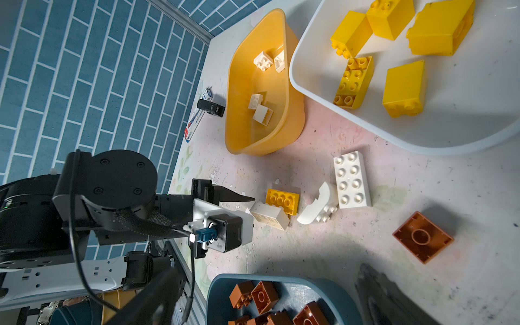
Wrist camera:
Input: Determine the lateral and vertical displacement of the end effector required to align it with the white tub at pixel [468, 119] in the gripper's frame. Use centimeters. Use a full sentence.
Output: To line the gripper up with the white tub at pixel [468, 119] in its own frame, it should move 20 cm right and 5 cm up.
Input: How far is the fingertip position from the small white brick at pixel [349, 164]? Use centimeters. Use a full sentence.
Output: From the fingertips, the distance to the small white brick at pixel [349, 164] comes to 18 cm.
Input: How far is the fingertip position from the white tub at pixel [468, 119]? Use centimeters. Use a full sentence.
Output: From the fingertips, the distance to the white tub at pixel [468, 119] comes to 23 cm.
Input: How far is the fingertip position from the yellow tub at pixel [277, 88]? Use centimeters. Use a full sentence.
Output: From the fingertips, the distance to the yellow tub at pixel [277, 88] comes to 36 cm.
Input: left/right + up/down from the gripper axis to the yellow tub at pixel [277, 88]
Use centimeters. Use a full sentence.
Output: The in-plane displacement from the gripper axis to the yellow tub at pixel [277, 88] amounts to 3 cm right and 6 cm up.
